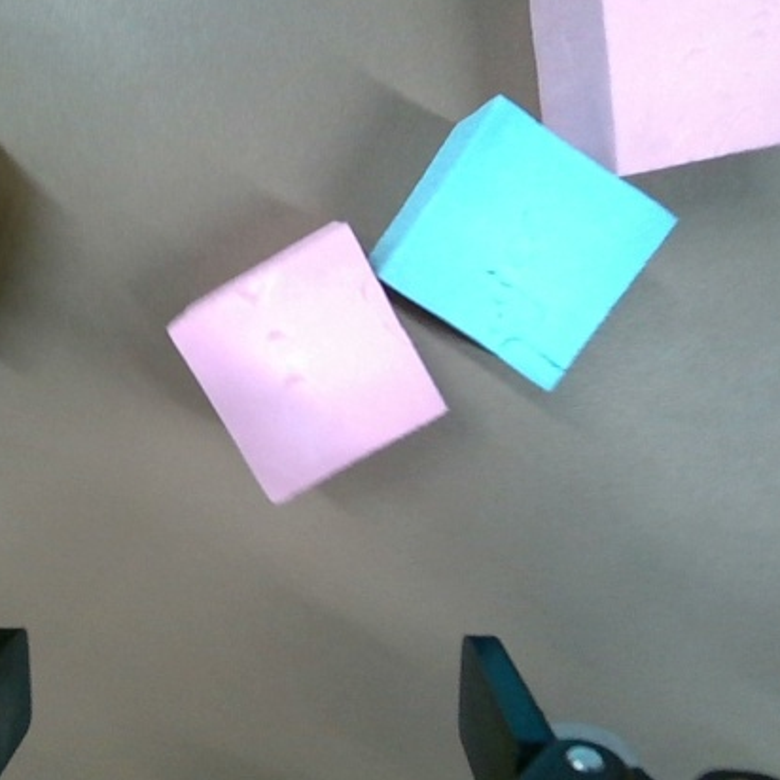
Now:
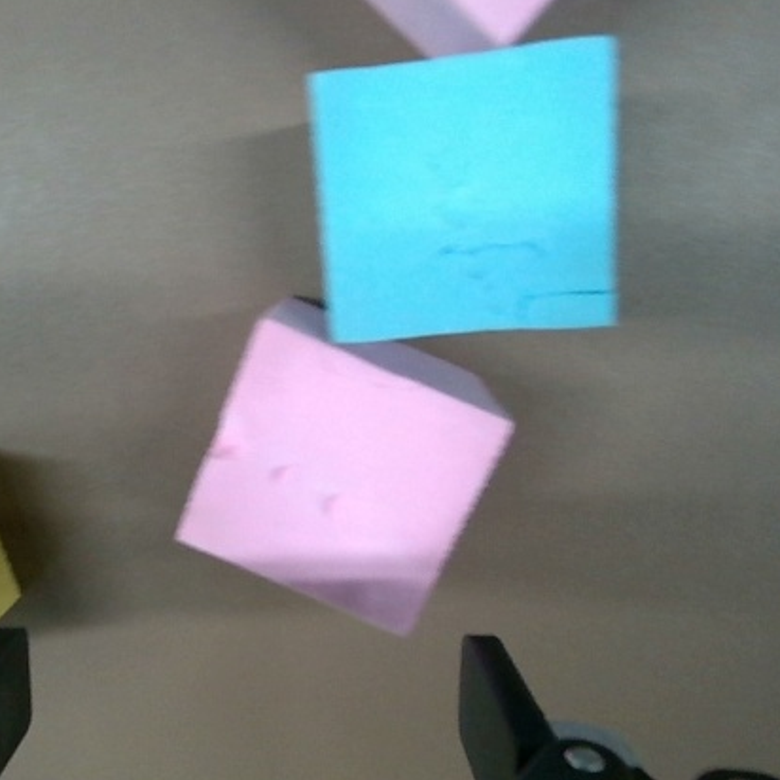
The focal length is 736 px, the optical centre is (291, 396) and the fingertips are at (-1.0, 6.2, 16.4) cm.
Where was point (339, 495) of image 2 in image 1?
[303, 380]
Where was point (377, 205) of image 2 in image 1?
[475, 210]
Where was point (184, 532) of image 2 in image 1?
[174, 331]
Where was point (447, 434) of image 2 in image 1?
[402, 387]
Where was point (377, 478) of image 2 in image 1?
[337, 385]
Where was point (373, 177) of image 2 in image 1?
[485, 190]
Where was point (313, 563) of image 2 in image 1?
[250, 414]
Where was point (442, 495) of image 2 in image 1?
[369, 425]
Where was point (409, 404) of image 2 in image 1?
[396, 351]
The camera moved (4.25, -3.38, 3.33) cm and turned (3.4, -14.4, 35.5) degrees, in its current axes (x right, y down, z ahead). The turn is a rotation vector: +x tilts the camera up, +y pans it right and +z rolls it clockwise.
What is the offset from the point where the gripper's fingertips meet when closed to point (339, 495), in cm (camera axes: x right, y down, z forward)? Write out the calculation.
In image 1: (303, 380)
Lens distortion: small
Corrected for the turn = (303, 380) rotated by (-3.4, 14.4, -35.5) degrees = (482, 360)
Shift in x = 482 − 339 = 143 px
Pixels from centre = 482 − 291 = 191 px
Depth = (focal length × move right − pixels from centre × move ahead) / shift = (736 × 4.25 − 191 × 3.33) / 143 = (3128 − 636.03) / 143 = 2491.97 / 143 = 17.4 cm
Right of the camera = (x − centre x) × depth / focal length = (339 − 291) × 17.4 / 736 = 1.1 cm
Down from the camera = (y − centre y) × depth / focal length = (495 − 396) × 17.4 / 736 = 2.3 cm
From the fingertips = (right, down, depth) − fingertips = (1.1, 2.3, 17.4) − (-1.0, 6.2, 16.4) = (2.1, -3.9, 1.0) cm
Between the fingers? no
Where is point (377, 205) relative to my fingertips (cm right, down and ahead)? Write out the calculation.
In image 1: (475, 210)
Lens distortion: small
Corrected for the turn = (475, 210) rotated by (-3.4, 14.4, -35.5) degrees = (527, 108)
Shift in x = 527 − 377 = 150 px
Pixels from centre = 527 − 291 = 236 px
Depth = (focal length × move right − pixels from centre × move ahead) / shift = (736 × 4.25 − 236 × 3.33) / 150 = (3128 − 785.88) / 150 = 2342.12 / 150 = 15.6 cm
Right of the camera = (x − centre x) × depth / focal length = (377 − 291) × 15.6 / 736 = 1.8 cm
Down from the camera = (y − centre y) × depth / focal length = (205 − 396) × 15.6 / 736 = -4.0 cm
From the fingertips = (right, down, depth) − fingertips = (1.8, -4.0, 15.6) − (-1.0, 6.2, 16.4) = (2.8, -10.2, -0.8) cm
Between the fingers? no
